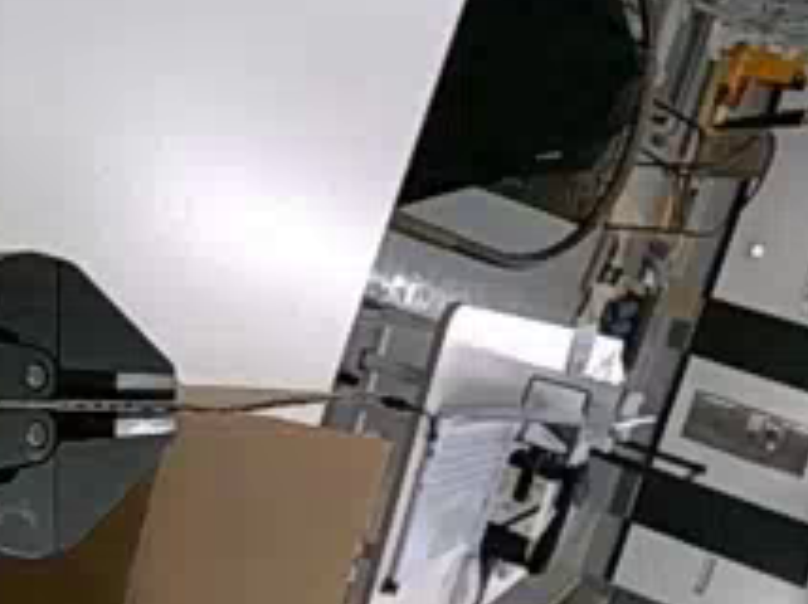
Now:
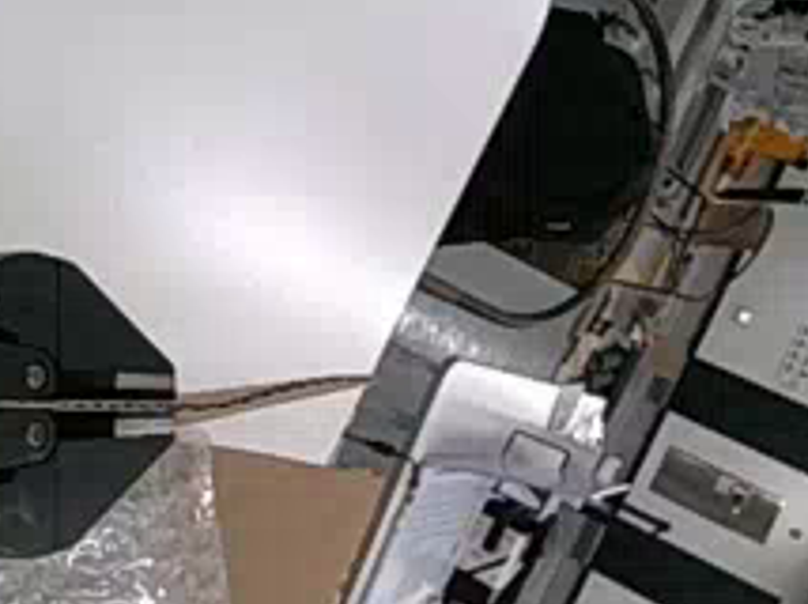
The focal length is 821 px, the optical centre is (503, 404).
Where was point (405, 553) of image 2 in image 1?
[434, 509]
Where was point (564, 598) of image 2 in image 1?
[608, 553]
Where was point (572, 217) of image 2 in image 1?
[562, 145]
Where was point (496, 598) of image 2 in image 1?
[534, 548]
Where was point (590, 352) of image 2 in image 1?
[605, 303]
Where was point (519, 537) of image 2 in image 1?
[549, 484]
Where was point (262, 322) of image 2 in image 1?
[228, 249]
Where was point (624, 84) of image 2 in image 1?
out of view
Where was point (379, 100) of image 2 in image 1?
out of view
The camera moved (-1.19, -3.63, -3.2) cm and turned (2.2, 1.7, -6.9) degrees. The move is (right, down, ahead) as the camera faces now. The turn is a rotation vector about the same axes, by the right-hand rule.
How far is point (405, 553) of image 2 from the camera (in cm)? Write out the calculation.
Match in image 1: (434, 509)
Lens distortion: small
With the camera's turn undone = (434, 509) rotated by (-2.2, -1.7, 6.9) degrees = (395, 531)
Disparity in y = 531 - 553 = -22 px
Pixels from centre = 531 - 404 = 127 px
Depth = (focal length * move down - pixels from centre * move ahead) / disparity = (821 * (-3.63) - 127 * (-3.2)) / (-22) = (-2980.23 - (-406.4)) / (-22) = -2573.83 / (-22) = 117.0 cm
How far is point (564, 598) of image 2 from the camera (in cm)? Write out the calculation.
Match in image 1: (608, 553)
Lens distortion: small
With the camera's turn undone = (608, 553) rotated by (-2.2, -1.7, 6.9) degrees = (563, 595)
Disparity in y = 595 - 598 = -3 px, too small to triangulate
Depth ≈ 990.9 cm
